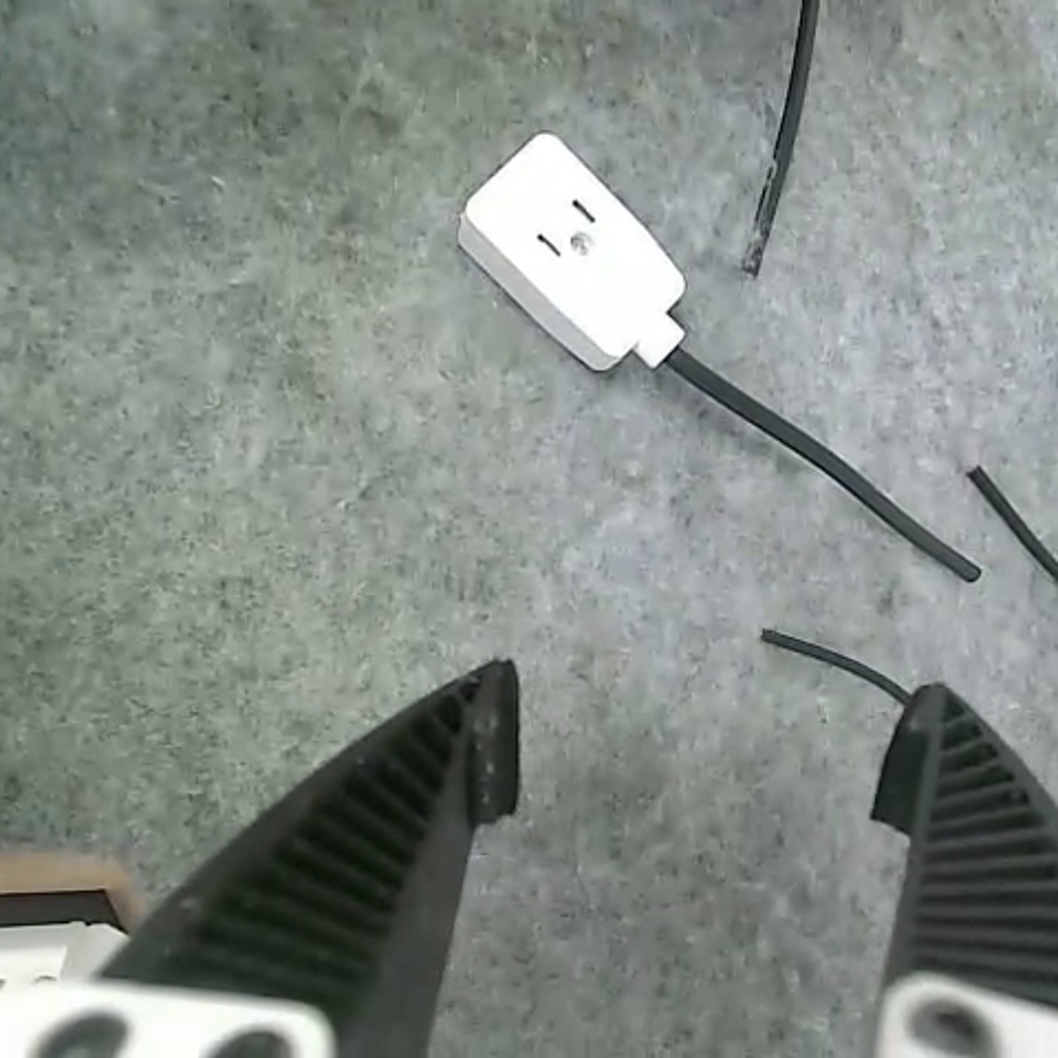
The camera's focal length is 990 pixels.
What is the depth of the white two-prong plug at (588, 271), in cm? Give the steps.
Real size ~ 5.7 cm
Opposite edges: (493, 176), (669, 352)
Apparent size = sqrt((669 - 493)**2 + (352 - 176)**2) = 249 px
Depth = focal length * real size / apparent size = 990 * 5.7 / 249 = 22.7 cm
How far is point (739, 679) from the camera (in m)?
0.27
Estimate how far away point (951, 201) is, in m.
0.31
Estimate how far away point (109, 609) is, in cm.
20.7
